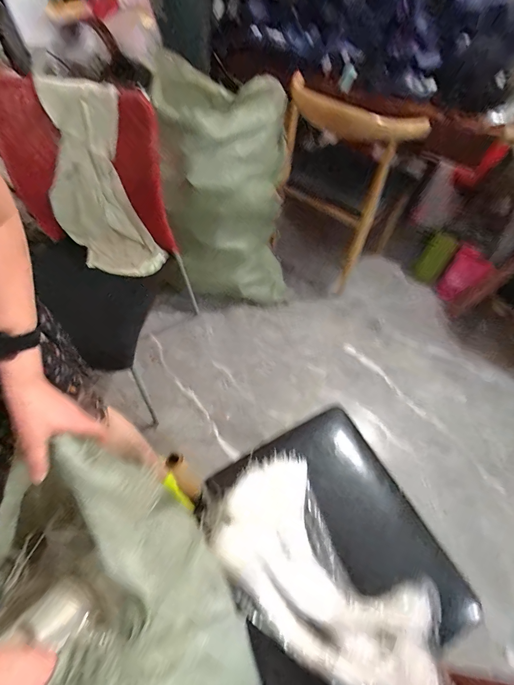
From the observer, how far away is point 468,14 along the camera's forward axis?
3.346ft

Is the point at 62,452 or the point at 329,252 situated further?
the point at 329,252

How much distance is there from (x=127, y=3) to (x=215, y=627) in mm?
2731

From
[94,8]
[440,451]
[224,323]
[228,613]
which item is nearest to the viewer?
[228,613]

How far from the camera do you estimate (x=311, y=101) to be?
1.10 m

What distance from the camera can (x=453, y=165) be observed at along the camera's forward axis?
4.662 feet

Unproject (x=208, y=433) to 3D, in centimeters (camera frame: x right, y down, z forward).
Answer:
(-18.4, 34.5, 126.3)

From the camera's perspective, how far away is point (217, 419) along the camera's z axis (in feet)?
4.19

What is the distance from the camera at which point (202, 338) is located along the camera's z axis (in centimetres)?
150.4

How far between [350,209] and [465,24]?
61.3 cm

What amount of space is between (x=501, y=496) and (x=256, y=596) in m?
1.04

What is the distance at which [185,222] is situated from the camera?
1.17 m

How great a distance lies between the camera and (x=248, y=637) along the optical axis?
564 millimetres

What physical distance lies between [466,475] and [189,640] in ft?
3.64

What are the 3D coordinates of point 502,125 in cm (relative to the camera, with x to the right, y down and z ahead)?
(89.6, -79.1, 120.9)

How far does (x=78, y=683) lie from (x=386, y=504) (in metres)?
0.60

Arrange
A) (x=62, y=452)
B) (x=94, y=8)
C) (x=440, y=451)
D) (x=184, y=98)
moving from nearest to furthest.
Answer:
(x=62, y=452)
(x=184, y=98)
(x=440, y=451)
(x=94, y=8)

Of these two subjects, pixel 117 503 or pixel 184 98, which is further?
pixel 184 98

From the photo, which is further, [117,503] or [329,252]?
[329,252]

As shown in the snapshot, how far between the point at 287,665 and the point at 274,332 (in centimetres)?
115.3

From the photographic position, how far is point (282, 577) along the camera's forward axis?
608mm

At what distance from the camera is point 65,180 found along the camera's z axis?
0.98 meters

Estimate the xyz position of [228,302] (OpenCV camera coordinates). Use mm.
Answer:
(-136, -192, 1577)
